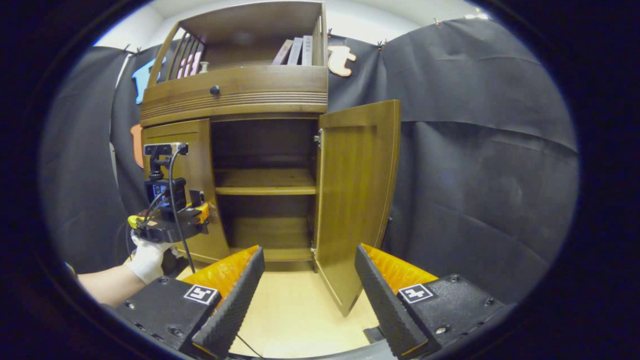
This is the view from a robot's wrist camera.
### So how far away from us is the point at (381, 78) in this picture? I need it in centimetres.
103.4

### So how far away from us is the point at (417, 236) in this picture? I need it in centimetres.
83.2

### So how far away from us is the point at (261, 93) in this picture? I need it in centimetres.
38.1

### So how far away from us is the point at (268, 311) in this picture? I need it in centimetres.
38.6

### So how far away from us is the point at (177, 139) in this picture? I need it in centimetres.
36.4

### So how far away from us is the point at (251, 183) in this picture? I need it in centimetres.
50.8

